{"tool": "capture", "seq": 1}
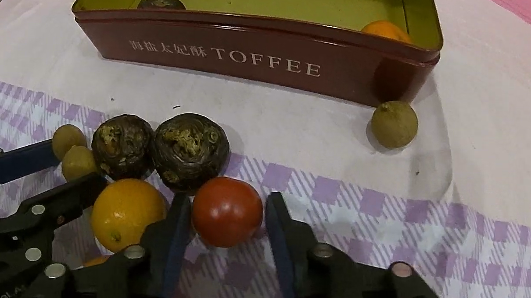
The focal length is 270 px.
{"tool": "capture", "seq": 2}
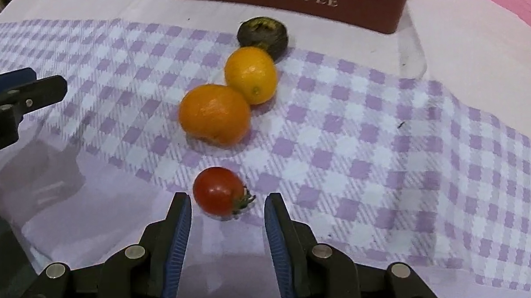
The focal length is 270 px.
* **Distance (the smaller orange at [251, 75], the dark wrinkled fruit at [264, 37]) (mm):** 44
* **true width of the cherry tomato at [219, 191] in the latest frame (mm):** 28
